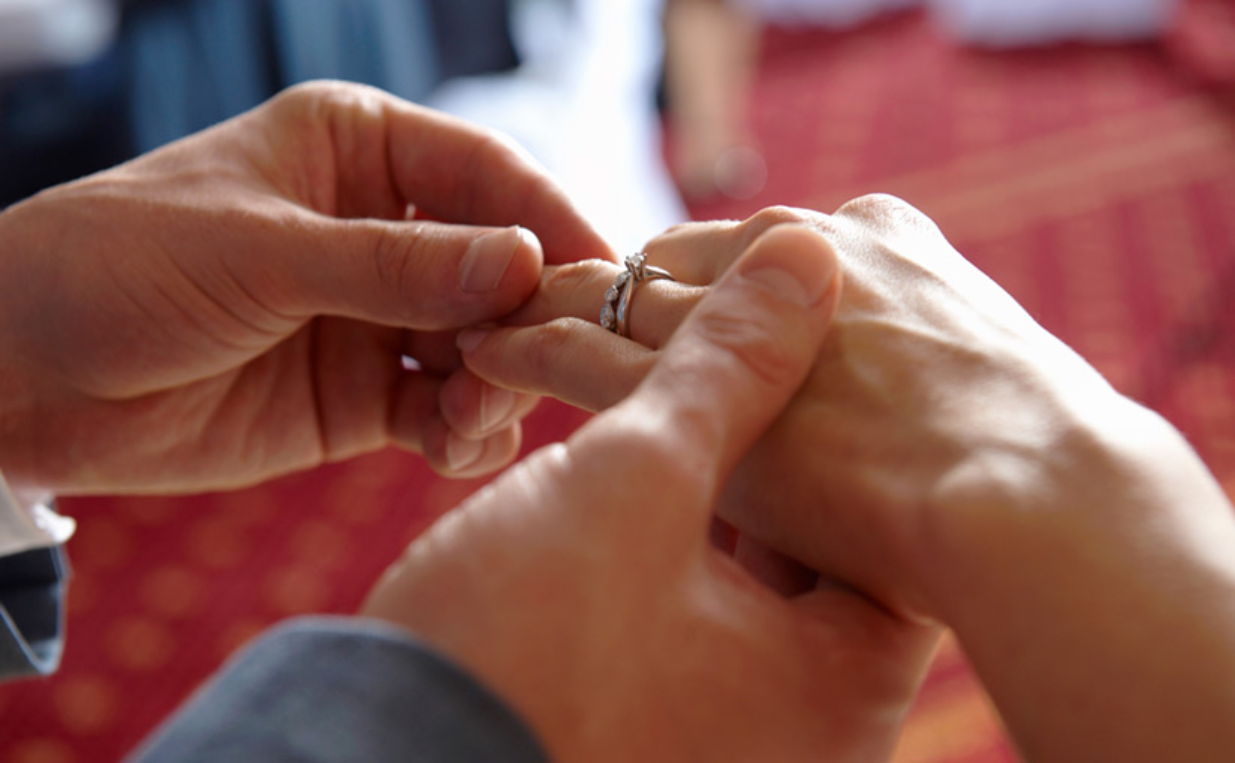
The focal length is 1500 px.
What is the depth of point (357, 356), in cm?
43.2
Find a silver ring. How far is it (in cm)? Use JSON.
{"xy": [627, 292], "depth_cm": 34.4}
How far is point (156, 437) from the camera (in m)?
0.41
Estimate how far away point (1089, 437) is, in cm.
27.1
